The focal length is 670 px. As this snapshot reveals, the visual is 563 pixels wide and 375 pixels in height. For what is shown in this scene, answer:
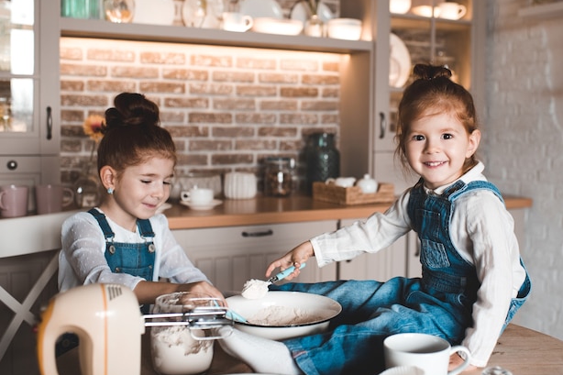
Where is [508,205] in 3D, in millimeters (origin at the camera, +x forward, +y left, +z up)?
(3435, -1163, -94)

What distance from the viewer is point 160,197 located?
1.82m

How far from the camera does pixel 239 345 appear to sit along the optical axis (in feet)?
3.61

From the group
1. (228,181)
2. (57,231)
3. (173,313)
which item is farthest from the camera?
(228,181)

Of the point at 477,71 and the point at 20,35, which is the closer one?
the point at 20,35

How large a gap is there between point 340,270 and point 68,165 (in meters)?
1.40

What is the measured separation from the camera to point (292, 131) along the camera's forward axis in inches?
147

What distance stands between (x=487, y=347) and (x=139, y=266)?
1.01 meters

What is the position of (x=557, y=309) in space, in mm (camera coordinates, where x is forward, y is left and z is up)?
(3413, -1408, -621)

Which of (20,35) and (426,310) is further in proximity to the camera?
(20,35)

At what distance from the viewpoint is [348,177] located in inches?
145

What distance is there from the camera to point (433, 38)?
365 cm

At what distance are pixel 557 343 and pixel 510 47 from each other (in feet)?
8.65

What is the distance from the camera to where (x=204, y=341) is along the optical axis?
1146mm

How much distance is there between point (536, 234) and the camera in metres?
3.51

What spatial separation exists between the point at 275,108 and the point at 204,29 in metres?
0.71

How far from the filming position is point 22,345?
2.81 m

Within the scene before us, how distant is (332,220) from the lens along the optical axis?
3081 millimetres

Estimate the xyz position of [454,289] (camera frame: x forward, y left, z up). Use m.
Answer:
(1.41, -0.36, -0.21)

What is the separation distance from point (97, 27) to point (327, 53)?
1335mm

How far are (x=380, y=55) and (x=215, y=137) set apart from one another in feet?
3.13

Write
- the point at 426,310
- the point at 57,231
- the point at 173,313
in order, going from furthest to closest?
the point at 57,231 > the point at 426,310 > the point at 173,313

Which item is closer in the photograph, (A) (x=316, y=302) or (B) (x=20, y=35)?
(A) (x=316, y=302)
